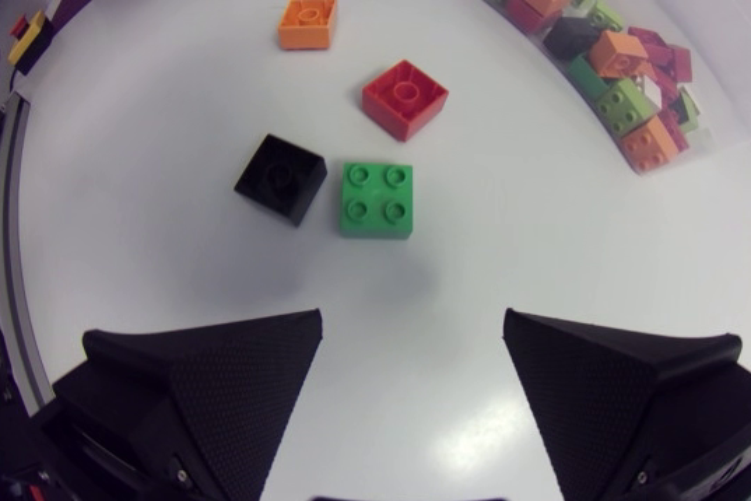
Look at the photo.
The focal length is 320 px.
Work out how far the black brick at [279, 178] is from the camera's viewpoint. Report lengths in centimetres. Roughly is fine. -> about 13cm
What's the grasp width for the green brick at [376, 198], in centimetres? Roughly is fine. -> about 3cm
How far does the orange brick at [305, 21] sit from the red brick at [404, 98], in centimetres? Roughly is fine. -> about 8cm
